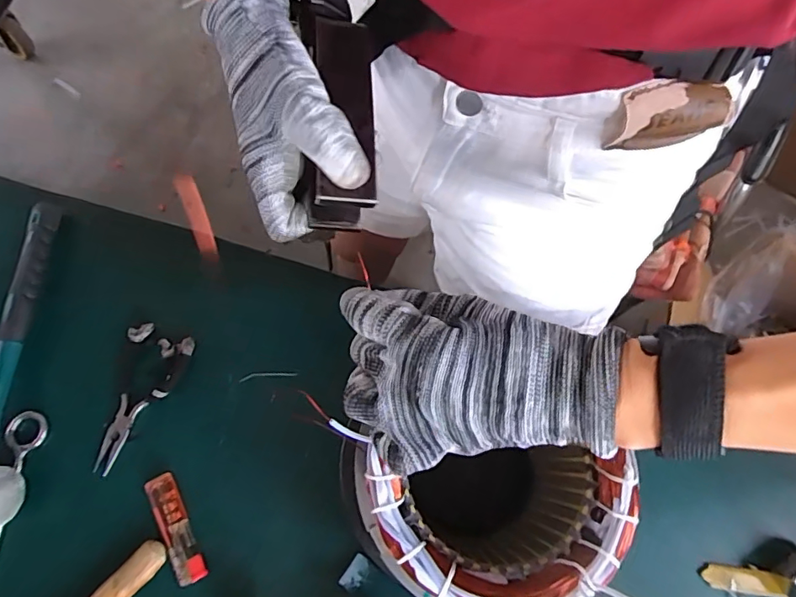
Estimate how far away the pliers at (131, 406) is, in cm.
43.6
